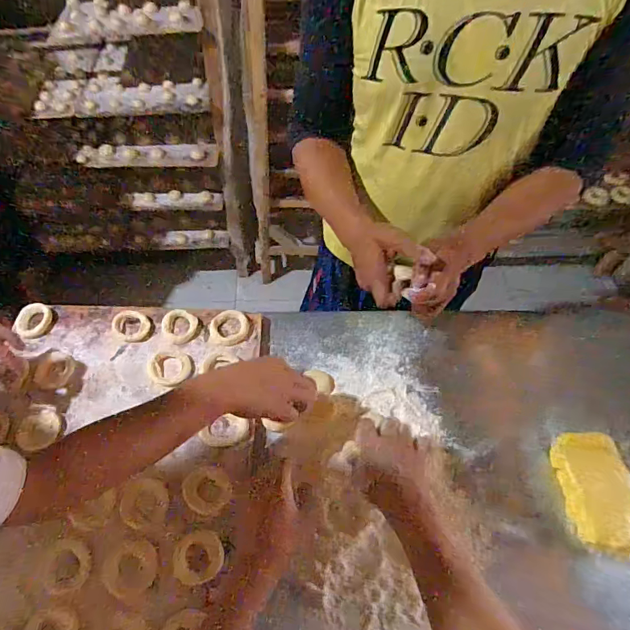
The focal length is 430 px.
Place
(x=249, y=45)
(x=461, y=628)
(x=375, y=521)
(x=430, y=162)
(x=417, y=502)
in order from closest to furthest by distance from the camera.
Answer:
(x=461, y=628) < (x=417, y=502) < (x=375, y=521) < (x=430, y=162) < (x=249, y=45)

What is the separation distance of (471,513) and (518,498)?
0.071m

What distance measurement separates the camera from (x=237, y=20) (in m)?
1.225

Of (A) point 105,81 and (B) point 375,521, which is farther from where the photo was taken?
(A) point 105,81

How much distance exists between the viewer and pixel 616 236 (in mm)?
732

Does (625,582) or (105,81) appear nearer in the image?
(625,582)

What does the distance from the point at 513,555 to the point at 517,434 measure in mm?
170

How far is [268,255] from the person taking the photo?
194.7 centimetres

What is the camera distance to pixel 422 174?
0.728m

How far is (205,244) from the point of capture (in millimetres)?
1866

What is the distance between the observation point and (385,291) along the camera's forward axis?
628 mm

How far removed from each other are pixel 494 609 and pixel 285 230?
1.652 metres

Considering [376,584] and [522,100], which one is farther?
[522,100]

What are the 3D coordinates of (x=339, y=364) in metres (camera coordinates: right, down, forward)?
(0.035, 0.086, 0.712)

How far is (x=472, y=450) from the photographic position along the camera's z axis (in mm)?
640

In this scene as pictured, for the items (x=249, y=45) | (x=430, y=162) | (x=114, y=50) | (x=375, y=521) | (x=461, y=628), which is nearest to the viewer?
(x=461, y=628)

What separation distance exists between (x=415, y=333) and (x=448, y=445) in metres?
0.196

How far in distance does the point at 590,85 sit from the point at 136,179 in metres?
1.404

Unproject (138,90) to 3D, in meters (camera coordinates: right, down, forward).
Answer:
(-0.592, -0.729, 1.438)

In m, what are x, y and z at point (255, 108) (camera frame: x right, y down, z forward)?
(-0.204, -0.639, 1.426)

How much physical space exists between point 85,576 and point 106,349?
341mm

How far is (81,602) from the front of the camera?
0.445 metres

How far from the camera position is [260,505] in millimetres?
551
